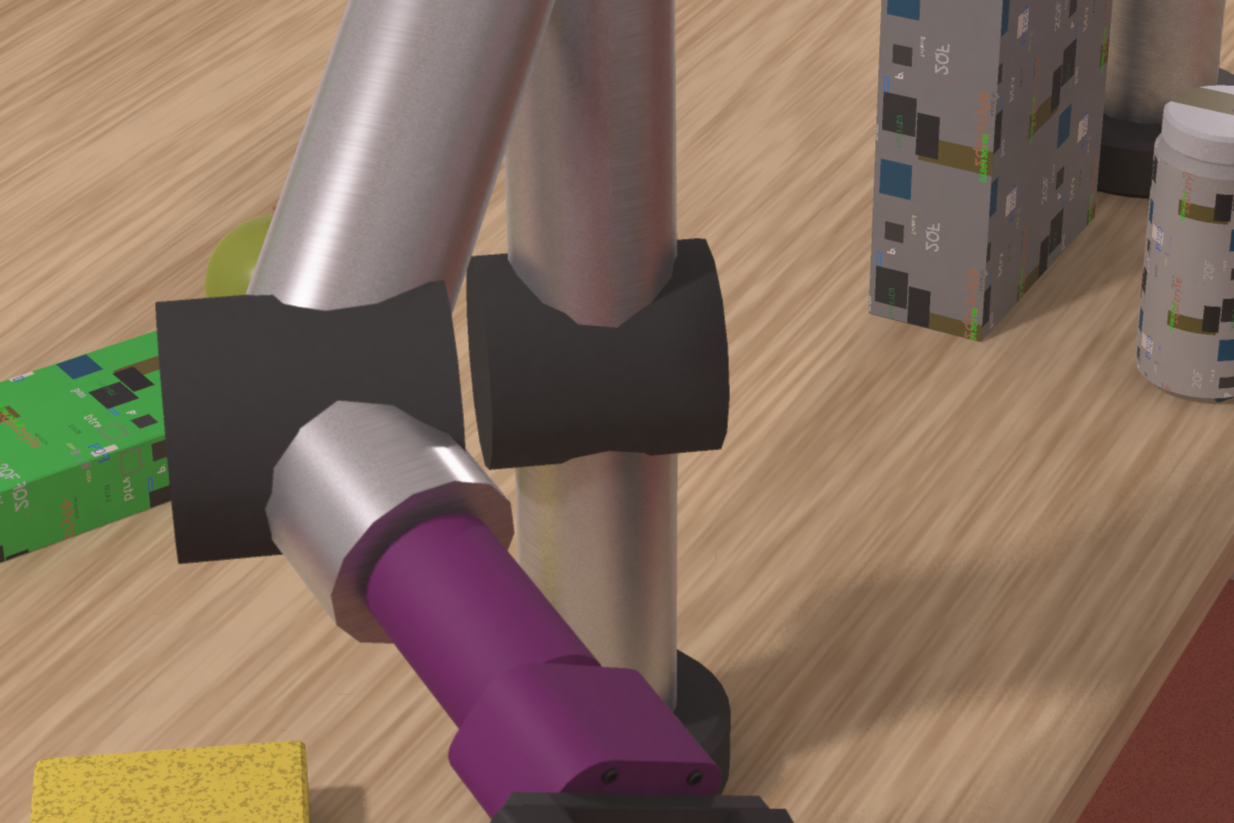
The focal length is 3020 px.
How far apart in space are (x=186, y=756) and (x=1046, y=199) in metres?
0.604

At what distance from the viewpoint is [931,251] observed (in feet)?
5.020

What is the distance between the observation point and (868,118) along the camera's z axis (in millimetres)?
1771

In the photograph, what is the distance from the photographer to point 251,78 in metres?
1.824

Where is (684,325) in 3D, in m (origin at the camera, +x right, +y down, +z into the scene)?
(0.024, -0.031, 1.102)

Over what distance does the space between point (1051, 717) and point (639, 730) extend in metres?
0.478

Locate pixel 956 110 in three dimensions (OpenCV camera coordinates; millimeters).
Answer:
(167, -148, 1485)

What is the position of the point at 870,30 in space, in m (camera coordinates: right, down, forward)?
(0.157, -0.237, 1.880)

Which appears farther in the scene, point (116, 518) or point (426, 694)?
point (116, 518)

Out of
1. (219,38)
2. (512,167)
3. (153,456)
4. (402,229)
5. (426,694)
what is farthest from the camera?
(219,38)

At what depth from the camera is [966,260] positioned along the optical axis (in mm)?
1523

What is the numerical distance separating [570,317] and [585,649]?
0.267 m

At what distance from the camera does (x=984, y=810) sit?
3.985 ft

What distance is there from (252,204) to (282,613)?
1.320 feet

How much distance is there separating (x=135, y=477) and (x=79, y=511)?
0.030 m

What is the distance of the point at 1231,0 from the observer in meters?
1.916

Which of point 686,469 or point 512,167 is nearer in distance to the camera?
point 512,167

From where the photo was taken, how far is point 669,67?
3.517 feet

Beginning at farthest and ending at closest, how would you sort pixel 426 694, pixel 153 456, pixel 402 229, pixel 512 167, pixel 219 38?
pixel 219 38
pixel 153 456
pixel 426 694
pixel 512 167
pixel 402 229

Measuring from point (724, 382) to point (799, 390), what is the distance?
0.399 meters

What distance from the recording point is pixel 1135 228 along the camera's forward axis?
1.648m

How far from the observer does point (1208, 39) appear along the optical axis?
5.462 feet
